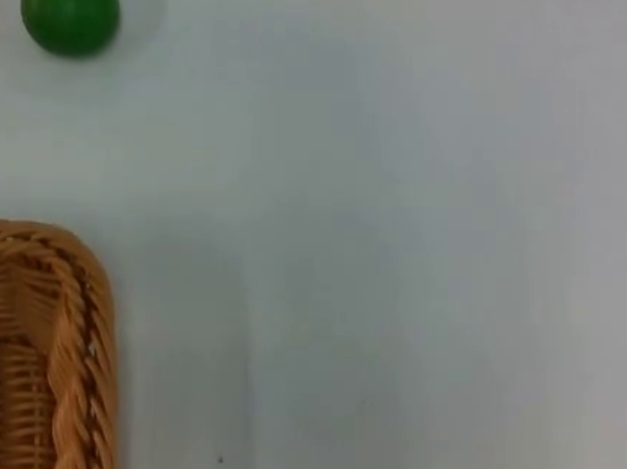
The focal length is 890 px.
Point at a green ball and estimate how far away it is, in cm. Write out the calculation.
Pixel: (70, 10)
Endpoints: (21, 6), (118, 6)
Apparent size = 118 − 21 = 97 px
True size ≈ 4.4 cm
Distance from the camera = focal length × true size ÷ apparent size = 890 × 4.4 ÷ 97 = 40.4 cm
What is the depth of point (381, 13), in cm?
43.2
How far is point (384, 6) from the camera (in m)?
0.433
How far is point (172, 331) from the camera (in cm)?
38.2
